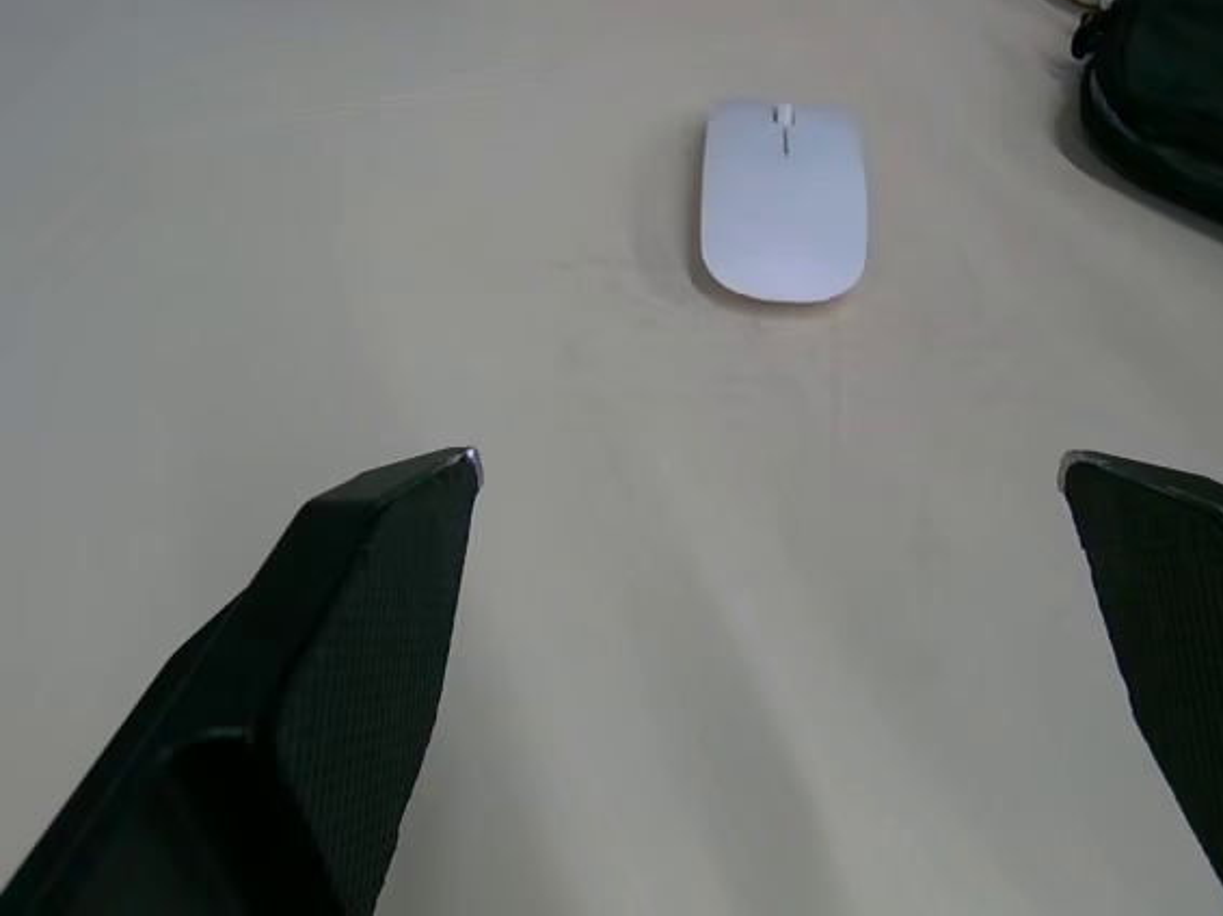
I'm about to grab the mouse at pixel [783, 201]. How wide is it? Answer in a sentence. That'd be about 57 millimetres.
How far away does the mouse at pixel [783, 201] sit from the point where this was shot? Tell me briefly. Estimated at 285 millimetres.
